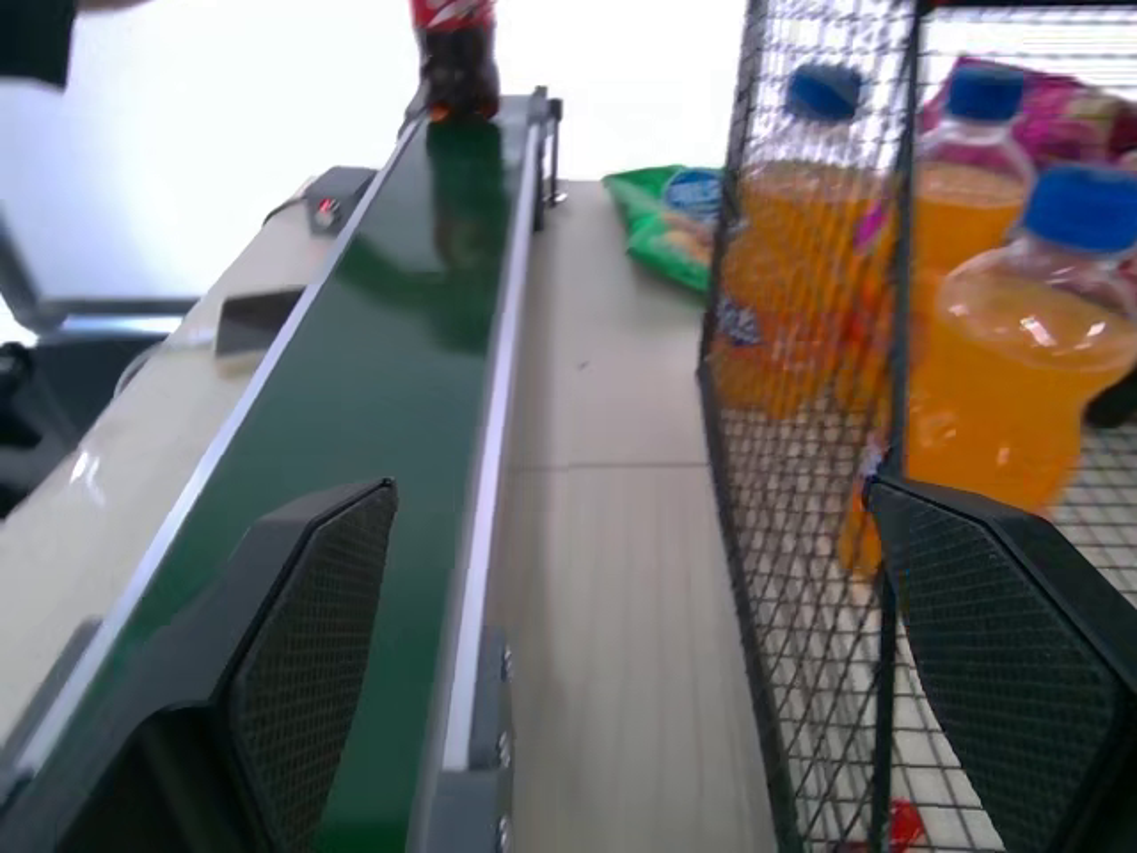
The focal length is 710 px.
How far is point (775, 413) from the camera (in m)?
0.301
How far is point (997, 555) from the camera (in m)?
0.073
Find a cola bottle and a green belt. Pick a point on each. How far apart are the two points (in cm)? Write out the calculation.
Cola bottle: pixel (457, 63), depth ≈ 51.3 cm
Green belt: pixel (356, 409), depth ≈ 25.6 cm
Difference across the image ≈ 26.2 cm
Depth difference = 51.3 - 25.6 = 25.7 cm
Distance = √(difference across the image² + depth difference²) = √(26.2² + 25.7²) = 36.7 cm
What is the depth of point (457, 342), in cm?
29.2
